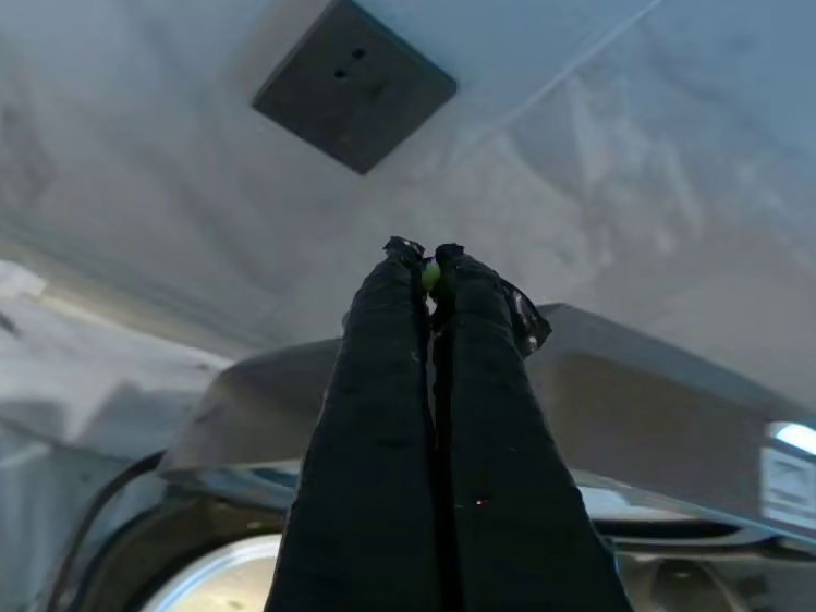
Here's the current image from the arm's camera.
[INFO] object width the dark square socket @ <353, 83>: 91 mm
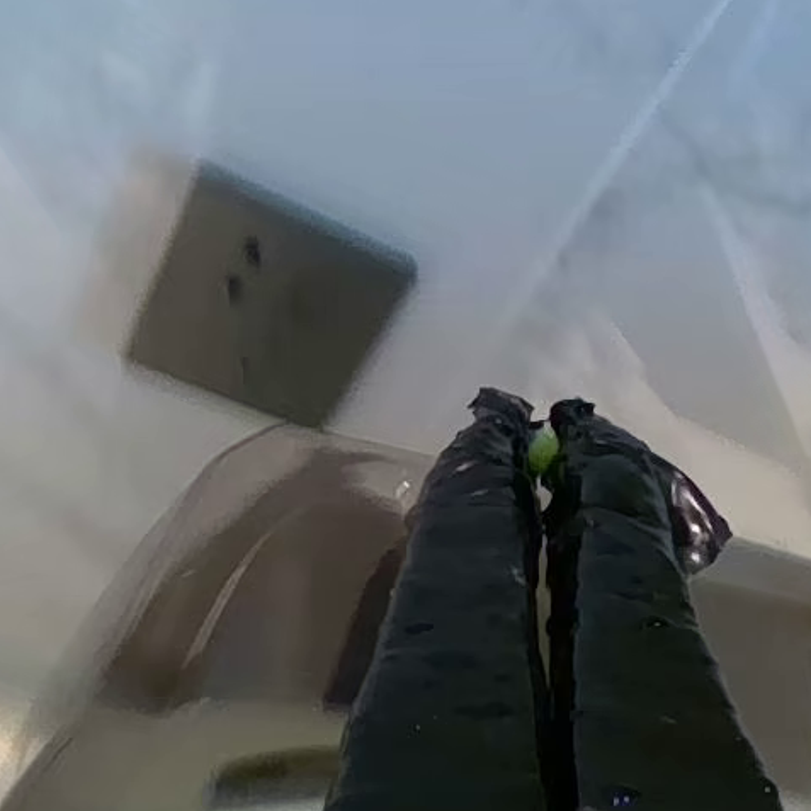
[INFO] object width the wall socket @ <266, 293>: 89 mm
